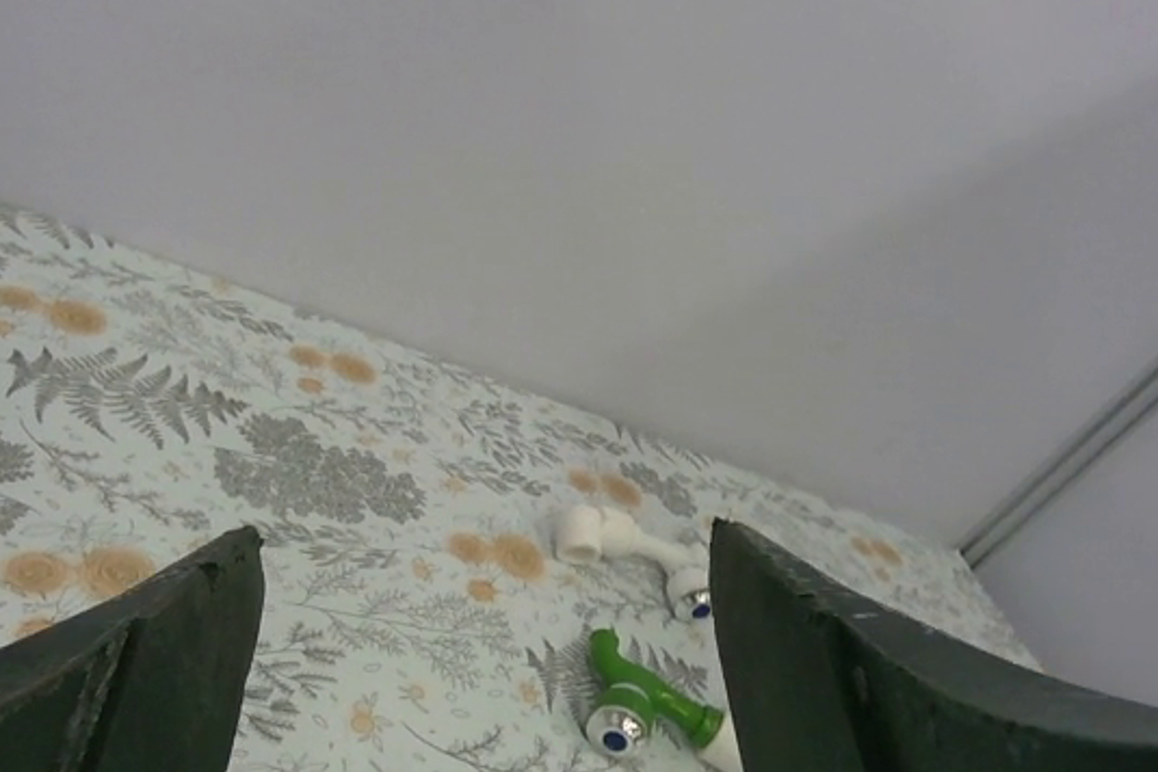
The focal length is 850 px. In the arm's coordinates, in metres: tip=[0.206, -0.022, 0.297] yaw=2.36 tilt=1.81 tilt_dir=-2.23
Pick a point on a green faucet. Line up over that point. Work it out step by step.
Green faucet: pixel (637, 697)
Where the gripper would land: below the image
Offset right in the image ≈ 0.221 m
Offset up in the image ≈ 0.228 m
Image right, in the arm's axes = (cos(yaw), sin(yaw)) = (cos(2.36), sin(2.36)) = (-0.710, 0.704)
Image up, in the arm's axes = (-sin(yaw), cos(yaw)) = (-0.704, -0.710)
Move = offset right · image right + offset up · image up = 0.221 · (-0.710, 0.704) + 0.228 · (-0.704, -0.710) = (-0.317, -0.006) m
Goal = tip + move = (0.206, -0.022) + (-0.317, -0.006) = (-0.111, -0.028) m
Distance to move = √((-0.317)² + (-0.006)²) = 0.317 m
Already lined up (within 0.02 m)? 0.317 ≥ 0.02, so no
